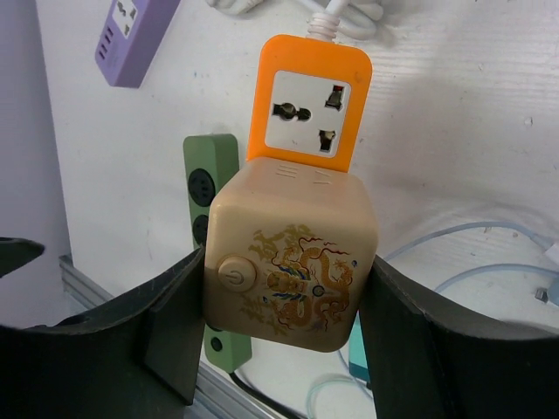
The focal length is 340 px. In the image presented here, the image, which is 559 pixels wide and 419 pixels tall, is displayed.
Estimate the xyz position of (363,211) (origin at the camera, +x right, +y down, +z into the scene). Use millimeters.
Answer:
(25, -1, 112)

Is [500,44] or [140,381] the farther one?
[500,44]

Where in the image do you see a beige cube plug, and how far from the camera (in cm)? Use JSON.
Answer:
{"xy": [293, 262], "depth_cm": 11.1}

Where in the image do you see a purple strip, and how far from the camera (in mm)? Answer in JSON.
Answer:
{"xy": [131, 30], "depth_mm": 334}

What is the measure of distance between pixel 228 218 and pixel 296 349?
10.45 inches

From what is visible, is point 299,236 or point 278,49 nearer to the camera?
point 299,236

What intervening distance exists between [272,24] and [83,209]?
45.8cm

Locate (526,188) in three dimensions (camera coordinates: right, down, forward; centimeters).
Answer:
(13.9, -1.6, 19.6)

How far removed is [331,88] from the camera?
0.14 metres

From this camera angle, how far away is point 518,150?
0.20 m

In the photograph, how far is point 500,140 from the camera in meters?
0.20

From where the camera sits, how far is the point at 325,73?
14.3 cm

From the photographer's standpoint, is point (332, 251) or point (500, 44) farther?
point (500, 44)

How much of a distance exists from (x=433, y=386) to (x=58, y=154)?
2.195ft

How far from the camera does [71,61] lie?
1.571 ft

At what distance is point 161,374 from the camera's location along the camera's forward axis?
8.6 centimetres

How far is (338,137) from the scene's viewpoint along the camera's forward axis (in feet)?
0.50

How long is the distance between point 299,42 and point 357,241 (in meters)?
0.09

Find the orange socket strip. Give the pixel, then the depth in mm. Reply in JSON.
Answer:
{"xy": [310, 105], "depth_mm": 148}

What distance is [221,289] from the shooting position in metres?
0.12
